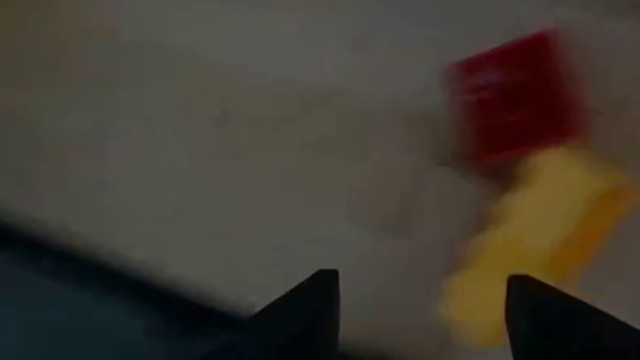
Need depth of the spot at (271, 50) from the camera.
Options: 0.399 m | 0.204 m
0.204 m
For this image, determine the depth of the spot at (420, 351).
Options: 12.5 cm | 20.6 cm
20.6 cm
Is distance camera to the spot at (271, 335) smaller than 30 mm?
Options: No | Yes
No
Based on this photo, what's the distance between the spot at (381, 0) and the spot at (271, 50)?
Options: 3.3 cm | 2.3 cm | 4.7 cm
4.7 cm
